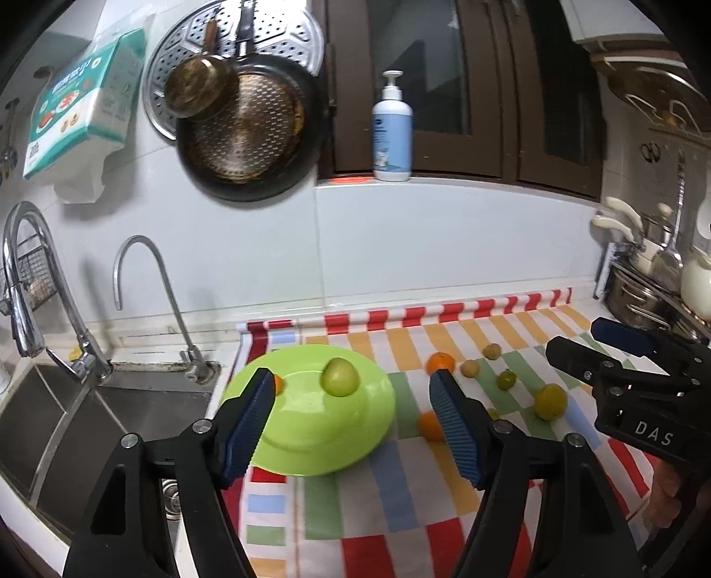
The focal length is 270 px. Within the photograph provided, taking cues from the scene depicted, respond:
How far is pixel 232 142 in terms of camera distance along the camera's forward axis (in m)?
0.286

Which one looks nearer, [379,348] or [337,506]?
[337,506]

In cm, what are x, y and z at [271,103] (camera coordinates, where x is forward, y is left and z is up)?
(26.6, 10.1, 25.0)

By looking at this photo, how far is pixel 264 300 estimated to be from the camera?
45.4 cm

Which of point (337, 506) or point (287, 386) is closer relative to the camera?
point (337, 506)

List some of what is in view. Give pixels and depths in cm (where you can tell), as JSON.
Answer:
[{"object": "striped cloth", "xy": [400, 480], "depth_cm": 23.6}, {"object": "green fruit", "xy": [340, 377], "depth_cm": 32.6}, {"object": "sink", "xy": [89, 423]}, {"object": "lime-green plate", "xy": [311, 445], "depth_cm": 27.3}]

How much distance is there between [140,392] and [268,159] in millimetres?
441

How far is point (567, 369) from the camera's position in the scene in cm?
11.2

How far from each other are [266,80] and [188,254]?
29.9 centimetres

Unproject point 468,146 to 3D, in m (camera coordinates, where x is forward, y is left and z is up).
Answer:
(0.422, -0.220, 0.293)

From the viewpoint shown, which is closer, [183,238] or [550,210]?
[183,238]

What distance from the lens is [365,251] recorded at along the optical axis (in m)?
0.434

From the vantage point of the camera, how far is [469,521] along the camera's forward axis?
18.3cm

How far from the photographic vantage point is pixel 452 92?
0.374 m

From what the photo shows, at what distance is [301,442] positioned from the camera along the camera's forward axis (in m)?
0.278

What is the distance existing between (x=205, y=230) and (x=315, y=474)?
37.7 cm

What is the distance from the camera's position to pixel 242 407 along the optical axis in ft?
0.276

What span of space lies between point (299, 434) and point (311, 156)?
1.166 ft
